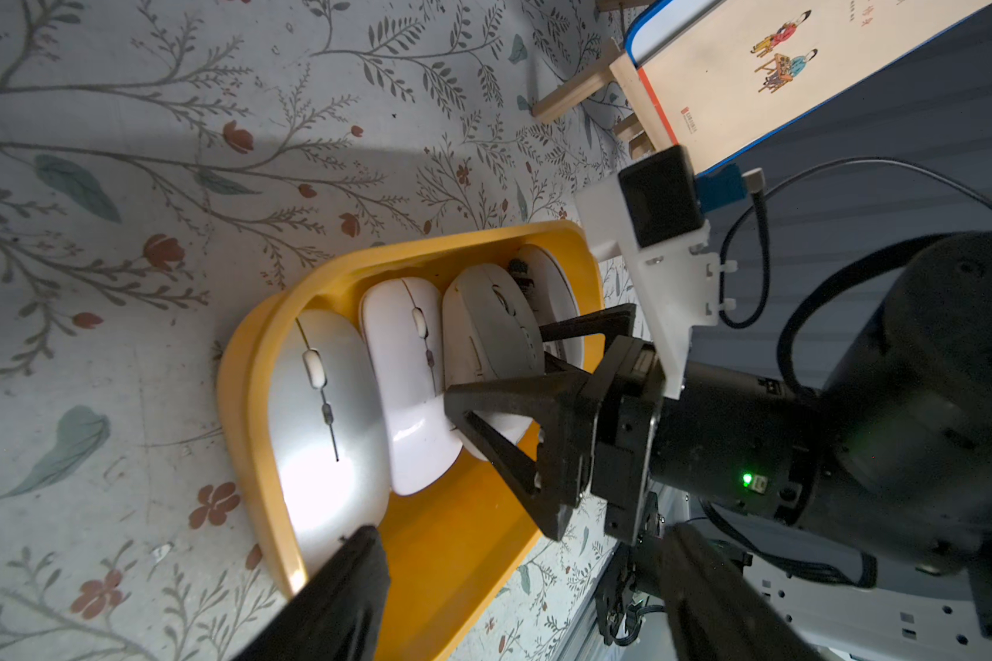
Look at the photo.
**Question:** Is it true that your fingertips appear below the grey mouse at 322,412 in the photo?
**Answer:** yes

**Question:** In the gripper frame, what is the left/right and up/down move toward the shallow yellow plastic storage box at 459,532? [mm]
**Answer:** 34 mm to the left; 115 mm down

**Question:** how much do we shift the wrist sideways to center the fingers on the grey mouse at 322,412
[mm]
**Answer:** 79 mm to the left

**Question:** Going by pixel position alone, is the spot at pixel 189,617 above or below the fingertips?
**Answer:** below

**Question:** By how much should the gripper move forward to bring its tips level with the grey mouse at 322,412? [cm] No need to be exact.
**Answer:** approx. 6 cm

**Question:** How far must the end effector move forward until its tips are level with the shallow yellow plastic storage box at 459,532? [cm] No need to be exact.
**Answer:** approx. 9 cm

